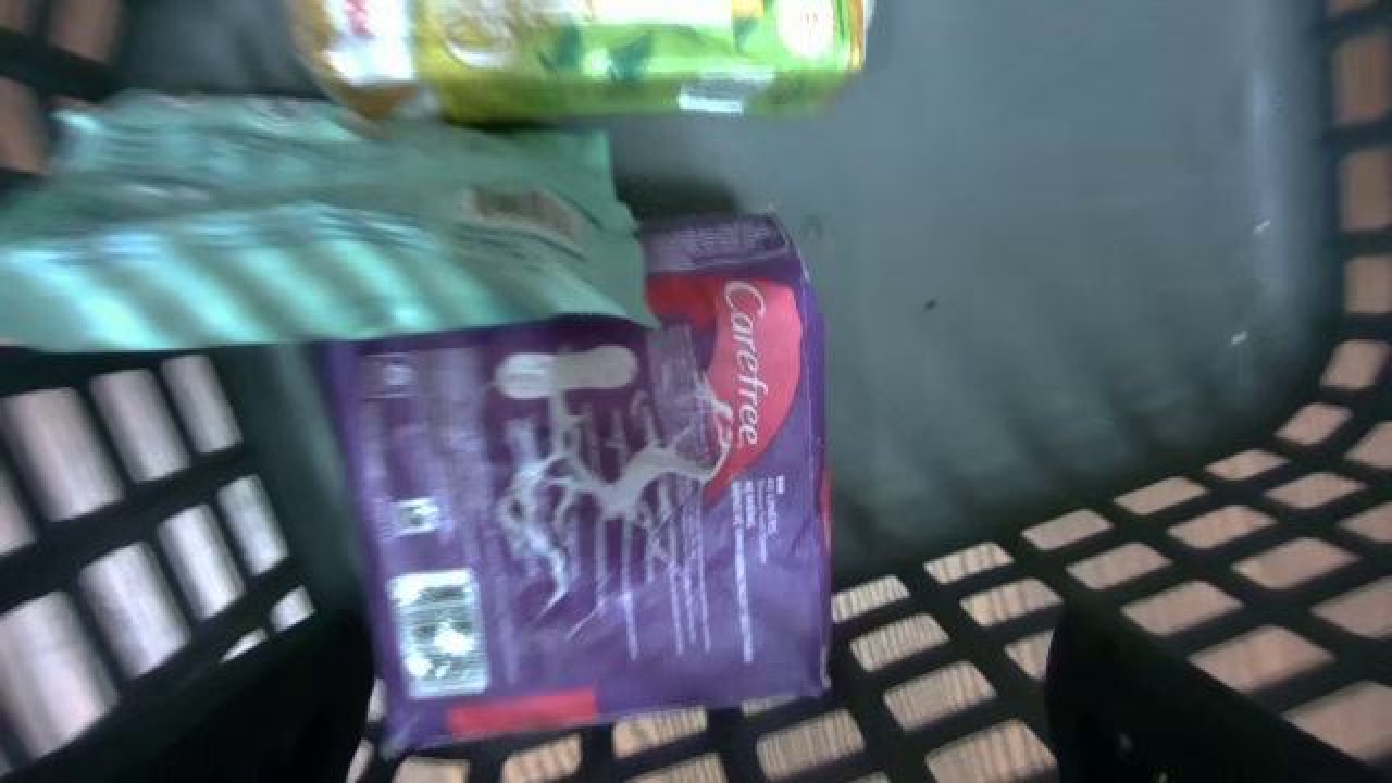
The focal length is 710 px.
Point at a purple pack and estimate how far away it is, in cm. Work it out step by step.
Location: (588, 453)
Endpoints: (360, 511), (823, 447)
Apparent size = sqrt((823 - 360)^2 + (511 - 447)^2) = 467 px
Physical size: about 11.1 cm
Depth = focal length * physical size / apparent size = 710 * 11.1 / 467 = 16.9 cm
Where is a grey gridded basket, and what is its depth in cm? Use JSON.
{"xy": [1079, 196], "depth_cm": 24.0}
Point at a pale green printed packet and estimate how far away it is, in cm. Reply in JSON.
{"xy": [229, 225], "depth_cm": 13.5}
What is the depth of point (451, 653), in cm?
17.0
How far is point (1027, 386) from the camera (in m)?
0.248
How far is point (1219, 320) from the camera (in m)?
0.256
